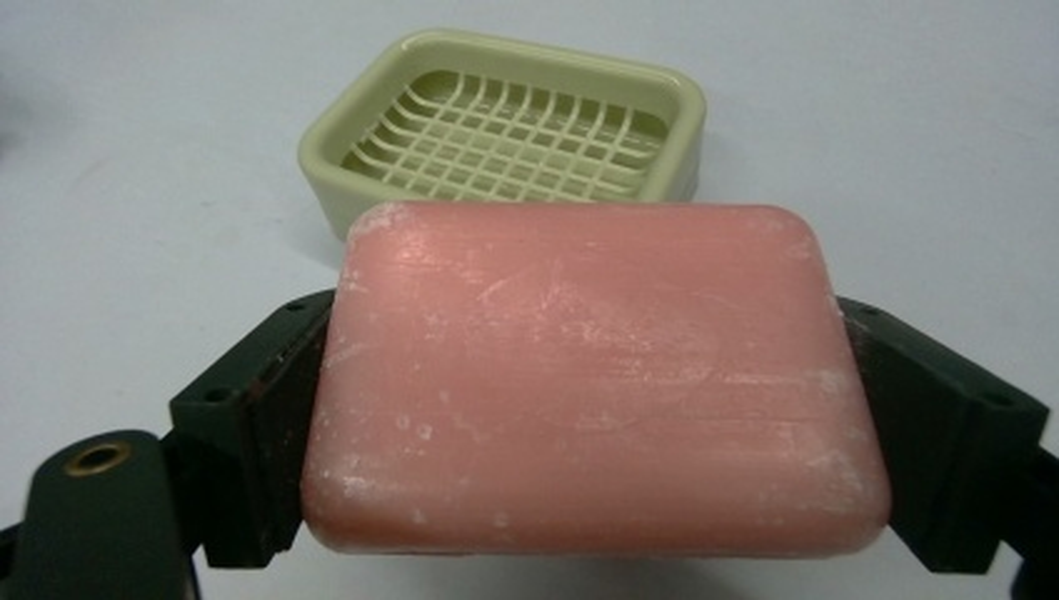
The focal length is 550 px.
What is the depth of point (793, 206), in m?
0.18
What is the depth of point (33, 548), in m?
0.05
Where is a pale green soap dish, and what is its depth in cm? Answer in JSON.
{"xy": [480, 118], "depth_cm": 20.0}
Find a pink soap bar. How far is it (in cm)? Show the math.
Position in the image: (590, 396)
Edges: (595, 206), (595, 553)
Span in the image = 553 − 206 = 347 px
Physical span ≈ 4.7 cm
Distance = focal length × physical span ÷ span in the image = 550 × 4.7 ÷ 347 = 7.4 cm
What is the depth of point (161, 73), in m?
0.28
